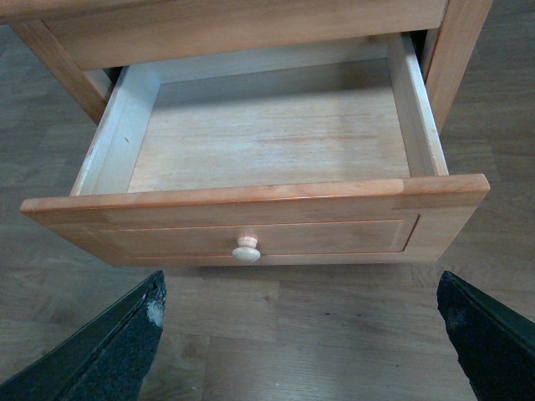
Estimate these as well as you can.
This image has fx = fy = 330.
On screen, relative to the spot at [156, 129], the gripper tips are lower.
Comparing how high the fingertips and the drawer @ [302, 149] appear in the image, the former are lower.
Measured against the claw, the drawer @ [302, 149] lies right.
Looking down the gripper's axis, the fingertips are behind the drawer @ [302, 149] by 0.295 m.
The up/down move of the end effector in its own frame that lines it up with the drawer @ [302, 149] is 0.070 m down.
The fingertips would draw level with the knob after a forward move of 0.152 m.
